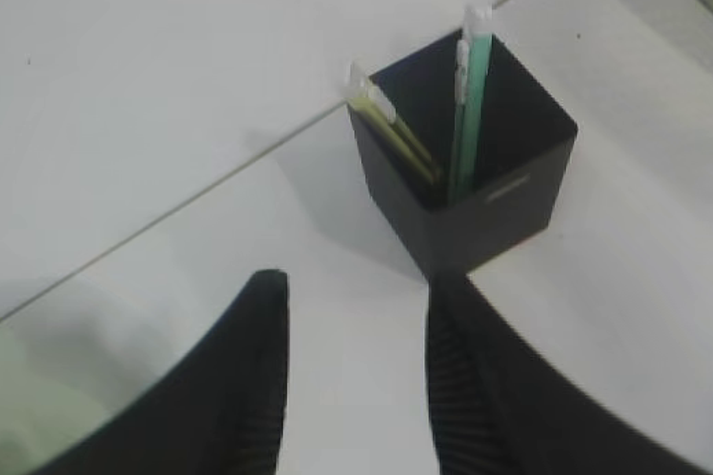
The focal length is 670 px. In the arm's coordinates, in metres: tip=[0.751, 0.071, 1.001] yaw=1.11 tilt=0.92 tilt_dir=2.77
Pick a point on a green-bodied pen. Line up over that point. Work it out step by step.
Green-bodied pen: at (470, 96)
Where the gripper would land: (408, 466)
Error right in the picture ≈ 0.038 m
Error up in the picture ≈ 0.143 m
Picture right, in the arm's axes = (cos(yaw), sin(yaw)) = (cos(1.11), sin(1.11)) = (0.445, 0.896)
Picture up, in the arm's axes = (-sin(yaw), cos(yaw)) = (-0.896, 0.445)
Move = error right × picture right + error up × picture up = 0.038 × (0.445, 0.896) + 0.143 × (-0.896, 0.445) = (-0.111, 0.098) m
Goal = tip + move = (0.751, 0.071) + (-0.111, 0.098) = (0.640, 0.169) m
Distance to move = √((-0.111)² + 0.098²) = 0.148 m
Lined up to begin with (within 0.02 m)? 0.148 ≥ 0.02, so no
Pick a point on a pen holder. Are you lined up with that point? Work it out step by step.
Pen holder: at (495, 223)
Where the gripper would land: (408, 466)
Error right in the picture ≈ 0.046 m
Error up in the picture ≈ 0.092 m
Picture right, in the arm's axes = (cos(yaw), sin(yaw)) = (cos(1.11), sin(1.11)) = (0.445, 0.896)
Picture up, in the arm's axes = (-sin(yaw), cos(yaw)) = (-0.896, 0.445)
Move = error right × picture right + error up × picture up = 0.046 × (0.445, 0.896) + 0.092 × (-0.896, 0.445) = (-0.062, 0.082) m
Goal = tip + move = (0.751, 0.071) + (-0.062, 0.082) = (0.689, 0.153) m
Distance to move = √((-0.062)² + 0.082²) = 0.103 m
Lined up (within 0.02 m)? 0.103 ≥ 0.02, so no
